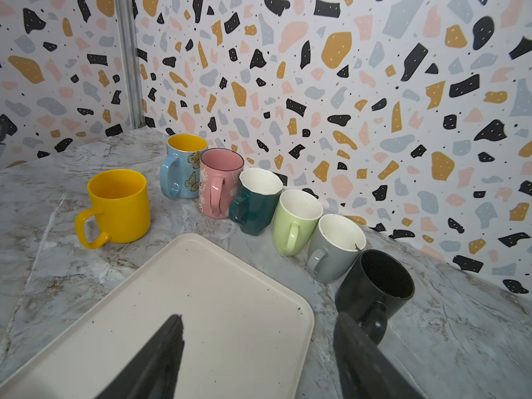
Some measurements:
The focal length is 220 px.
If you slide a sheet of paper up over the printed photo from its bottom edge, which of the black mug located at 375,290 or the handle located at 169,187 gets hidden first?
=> the black mug
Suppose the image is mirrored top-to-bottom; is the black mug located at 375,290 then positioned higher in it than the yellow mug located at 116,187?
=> yes
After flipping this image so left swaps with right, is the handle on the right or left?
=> right
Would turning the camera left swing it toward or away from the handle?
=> toward
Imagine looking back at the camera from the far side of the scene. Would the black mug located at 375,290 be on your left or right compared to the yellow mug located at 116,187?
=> left
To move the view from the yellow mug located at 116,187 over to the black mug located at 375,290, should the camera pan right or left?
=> right
